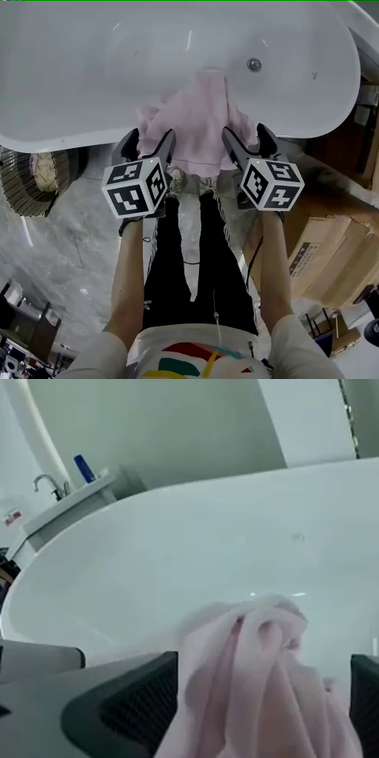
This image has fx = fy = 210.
distance from camera to pixel (243,510) (mm)? Roughly is fine. Answer: Approx. 676mm
What's the depth to pixel (279,386) (mm)? Roughly is fine. Answer: Approx. 423mm
Let me check the distance from pixel (306,539) to pixel (67,536). [mm] Roughly is fine. Answer: Approx. 842mm
Find the distance between pixel (315,448) and the camera. [mm] Roughly is fine. Answer: Approx. 468mm
Let me know the depth of pixel (306,539). [mm] Roughly is fine. Answer: Approx. 583mm
How far is pixel (67,536) from me, looking through this camera (mm)? Roughly is fine. Answer: Approx. 803mm
Of pixel (238,549) and pixel (154,601), which one is farther from the camera? Answer: Pixel (154,601)
